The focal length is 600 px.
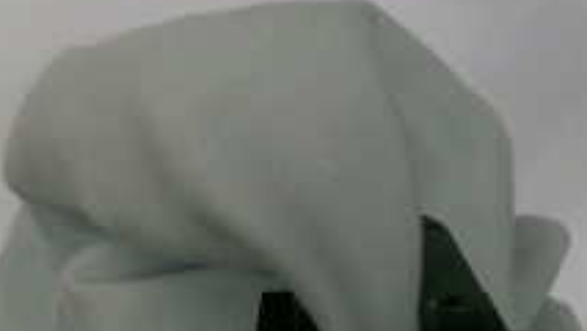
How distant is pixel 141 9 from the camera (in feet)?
0.97

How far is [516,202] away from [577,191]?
0.03 m

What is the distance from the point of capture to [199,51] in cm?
9.7

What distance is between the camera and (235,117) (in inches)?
3.49

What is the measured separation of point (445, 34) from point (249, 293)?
0.23 meters

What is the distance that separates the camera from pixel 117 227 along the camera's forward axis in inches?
4.44

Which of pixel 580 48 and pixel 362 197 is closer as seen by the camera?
pixel 362 197

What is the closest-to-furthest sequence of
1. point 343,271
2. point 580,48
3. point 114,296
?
point 343,271, point 114,296, point 580,48

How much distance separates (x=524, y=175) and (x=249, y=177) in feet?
0.79

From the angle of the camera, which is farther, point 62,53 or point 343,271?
point 62,53

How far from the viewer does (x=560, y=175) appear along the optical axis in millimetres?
294

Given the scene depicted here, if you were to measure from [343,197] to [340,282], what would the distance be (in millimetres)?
12

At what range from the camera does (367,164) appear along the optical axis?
8.6cm

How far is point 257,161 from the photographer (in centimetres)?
8.6

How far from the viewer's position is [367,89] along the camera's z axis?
9.1 cm

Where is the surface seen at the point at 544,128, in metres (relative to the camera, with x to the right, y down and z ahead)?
(0.125, -0.018, 0.299)

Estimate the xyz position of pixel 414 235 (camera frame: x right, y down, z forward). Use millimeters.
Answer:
(18, 10, 86)

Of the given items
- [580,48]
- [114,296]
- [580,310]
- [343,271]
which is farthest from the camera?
[580,48]

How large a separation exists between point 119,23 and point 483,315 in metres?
0.25

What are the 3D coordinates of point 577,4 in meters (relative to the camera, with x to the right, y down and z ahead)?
(0.147, -0.083, 0.314)

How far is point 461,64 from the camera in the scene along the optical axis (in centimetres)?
30.3

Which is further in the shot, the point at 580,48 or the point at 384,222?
the point at 580,48
